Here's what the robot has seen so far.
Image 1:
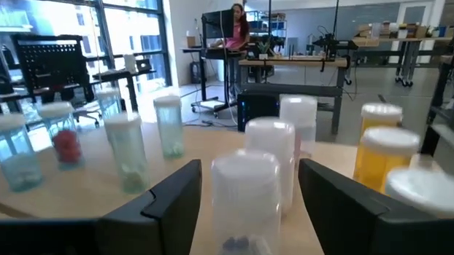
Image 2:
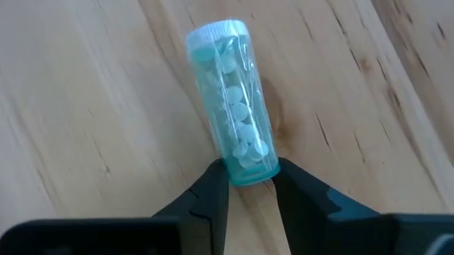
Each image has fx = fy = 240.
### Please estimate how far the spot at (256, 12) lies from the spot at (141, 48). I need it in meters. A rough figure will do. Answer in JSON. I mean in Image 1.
{"estimate_m": 2.3}

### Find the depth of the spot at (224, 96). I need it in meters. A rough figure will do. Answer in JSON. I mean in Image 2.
{"estimate_m": 0.1}

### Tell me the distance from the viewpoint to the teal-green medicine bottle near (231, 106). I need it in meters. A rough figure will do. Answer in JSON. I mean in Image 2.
{"estimate_m": 0.1}

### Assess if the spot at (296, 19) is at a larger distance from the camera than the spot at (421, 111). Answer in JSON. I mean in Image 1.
{"estimate": true}

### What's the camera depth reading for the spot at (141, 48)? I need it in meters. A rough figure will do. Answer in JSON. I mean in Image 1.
{"estimate_m": 4.5}

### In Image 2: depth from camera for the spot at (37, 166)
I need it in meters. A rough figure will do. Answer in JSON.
{"estimate_m": 0.1}

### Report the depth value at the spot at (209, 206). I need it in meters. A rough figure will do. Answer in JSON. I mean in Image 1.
{"estimate_m": 0.2}

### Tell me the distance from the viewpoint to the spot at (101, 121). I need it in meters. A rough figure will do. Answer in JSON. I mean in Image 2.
{"estimate_m": 0.1}

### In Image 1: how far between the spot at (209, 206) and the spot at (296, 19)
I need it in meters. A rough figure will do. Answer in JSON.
{"estimate_m": 5.0}

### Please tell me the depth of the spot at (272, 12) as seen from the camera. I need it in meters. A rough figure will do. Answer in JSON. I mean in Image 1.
{"estimate_m": 4.5}

